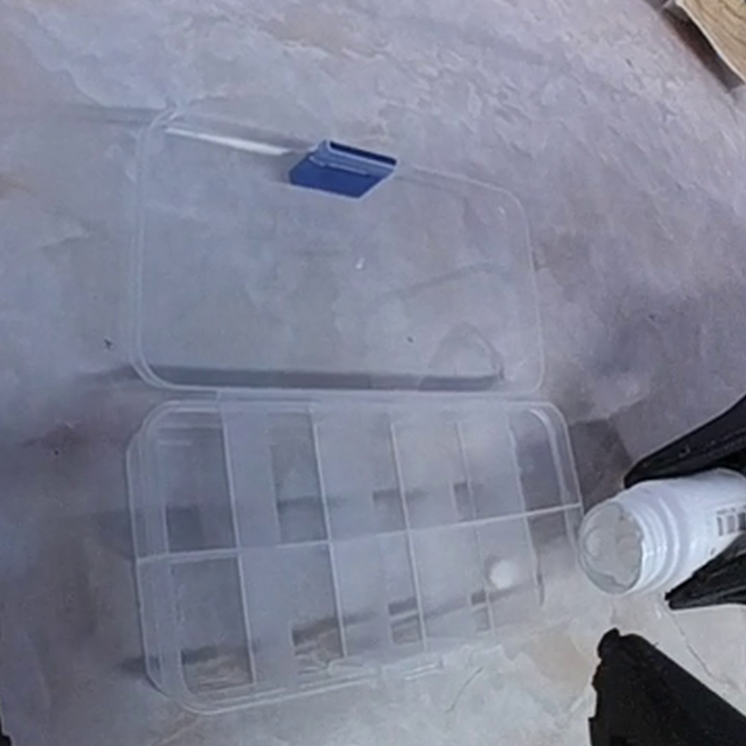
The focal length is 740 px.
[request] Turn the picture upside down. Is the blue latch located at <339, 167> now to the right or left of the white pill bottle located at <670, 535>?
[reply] right
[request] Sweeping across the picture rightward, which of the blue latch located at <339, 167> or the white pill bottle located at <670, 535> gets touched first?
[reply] the blue latch
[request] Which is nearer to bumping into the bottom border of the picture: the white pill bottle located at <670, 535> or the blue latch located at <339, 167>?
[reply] the white pill bottle
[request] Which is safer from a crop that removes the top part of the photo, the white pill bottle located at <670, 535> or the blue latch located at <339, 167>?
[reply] the white pill bottle
